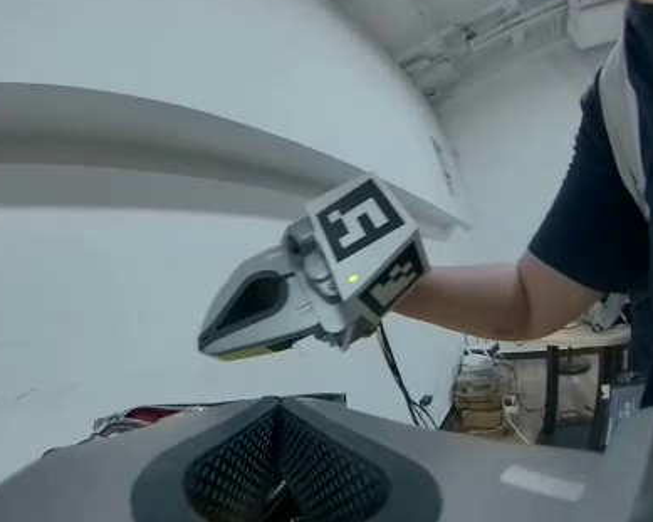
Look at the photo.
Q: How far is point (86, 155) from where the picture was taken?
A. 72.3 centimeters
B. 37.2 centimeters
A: B
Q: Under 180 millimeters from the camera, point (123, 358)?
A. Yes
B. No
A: B
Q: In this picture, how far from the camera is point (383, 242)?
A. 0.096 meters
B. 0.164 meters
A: B
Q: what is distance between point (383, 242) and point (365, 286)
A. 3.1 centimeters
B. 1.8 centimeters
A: A
